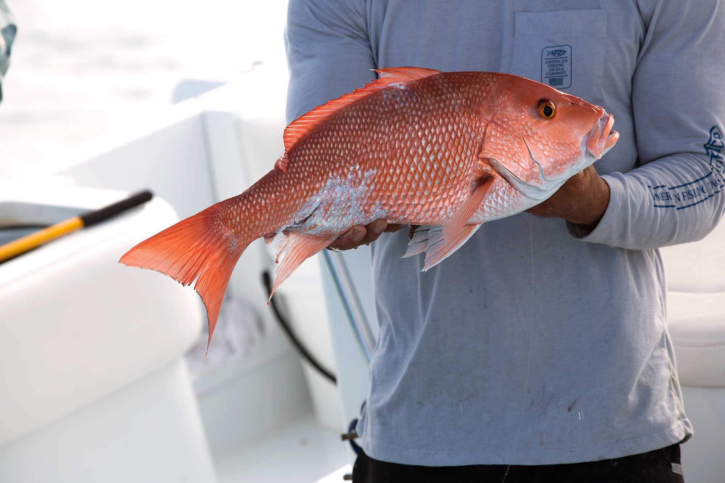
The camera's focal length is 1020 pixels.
### What's the z-distance of the black shorts from the camera? Reply in plain English.
4 ft, roughly.

### I'd like the distance from the camera to the spot at pixel column 655, row 123. Reply in plain English.
I'd estimate 4 ft.

### What's the depth of the spot at pixel column 518, row 24 in this frame? Reply in plain English.
Depth: 4 ft.

### is the camera less than 8.8 ft away from the spot at pixel column 484, row 395
(yes/no)
Yes.

